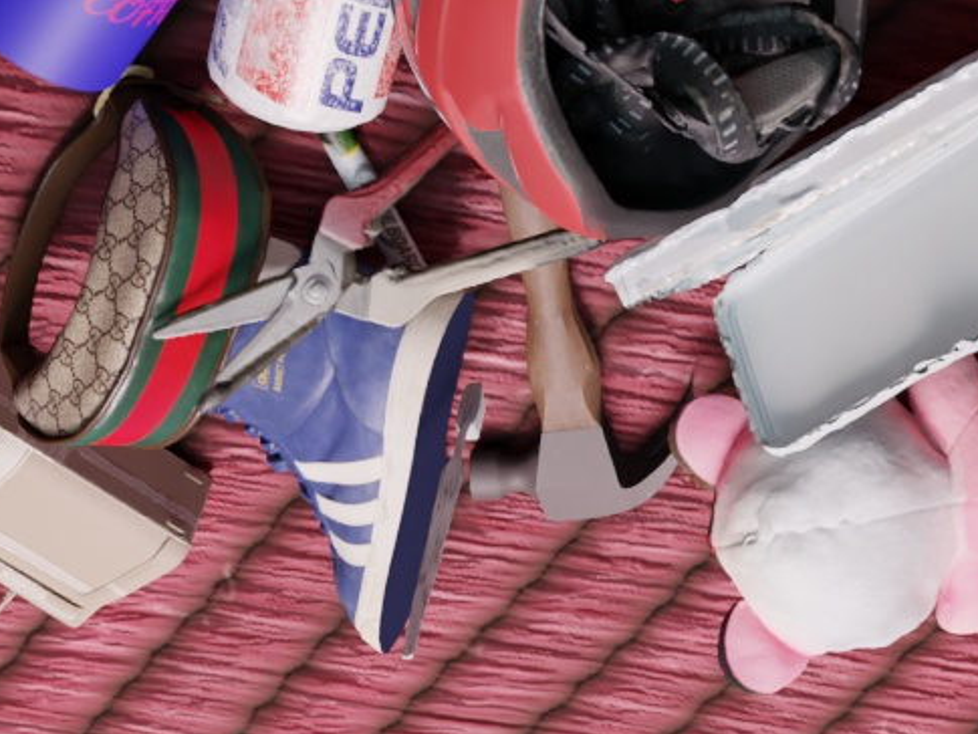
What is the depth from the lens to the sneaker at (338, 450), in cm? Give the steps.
Edge pixels: (443, 298), (396, 650)
Actual span parallel to the image plane: about 16.8 cm
Span in the image = sqrt((443 - 396)^2 + (650 - 298)^2) = 355 px
Focal length: about 1850 px
Depth = focal length * actual span / span in the image = 1850 * 16.8 / 355 = 87.5 cm
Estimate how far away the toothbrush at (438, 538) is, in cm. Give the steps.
Edge pixels: (480, 384), (406, 658)
Actual span parallel to the image plane: about 12.2 cm
Span in the image = sqrt((480 - 406)^2 + (658 - 384)^2) = 284 px
Depth = focal length * actual span / span in the image = 1850 * 12.2 / 284 = 79.5 cm
